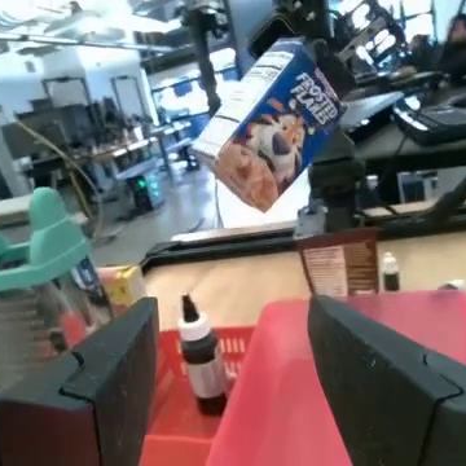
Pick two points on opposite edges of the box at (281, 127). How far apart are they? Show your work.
Real span ~ 9.1 cm
Opposite edges: (235, 86), (316, 158)
Apparent span = sqrt((316 - 235)**2 + (158 - 86)**2) = 108 px
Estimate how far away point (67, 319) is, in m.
0.353
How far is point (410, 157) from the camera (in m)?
0.947
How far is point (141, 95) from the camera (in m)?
5.218
